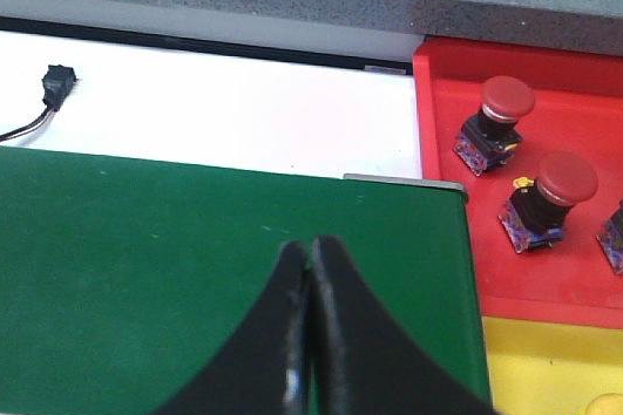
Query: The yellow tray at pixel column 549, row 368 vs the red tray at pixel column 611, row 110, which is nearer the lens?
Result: The yellow tray.
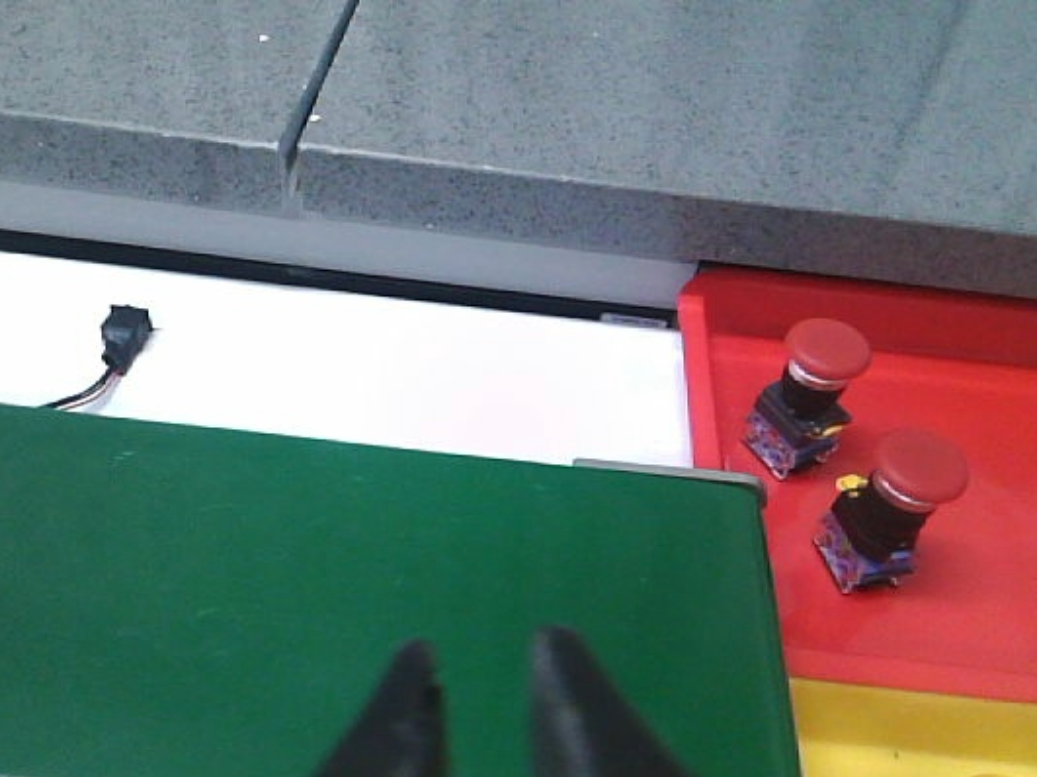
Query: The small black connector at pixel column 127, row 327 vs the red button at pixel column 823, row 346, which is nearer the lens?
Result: The red button.
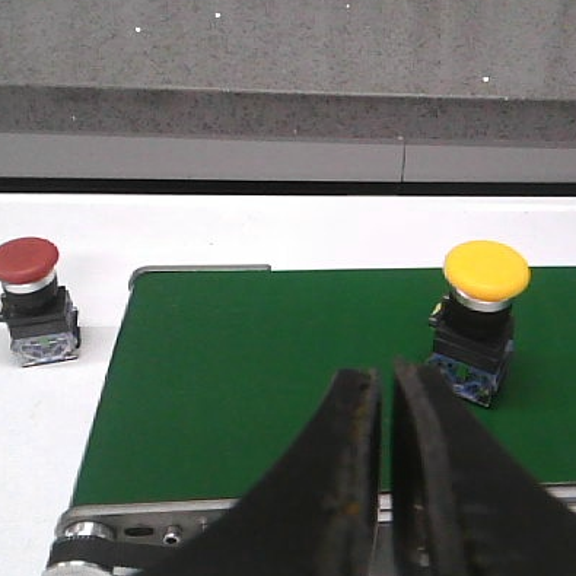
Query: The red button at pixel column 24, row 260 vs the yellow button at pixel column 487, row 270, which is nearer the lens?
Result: The yellow button.
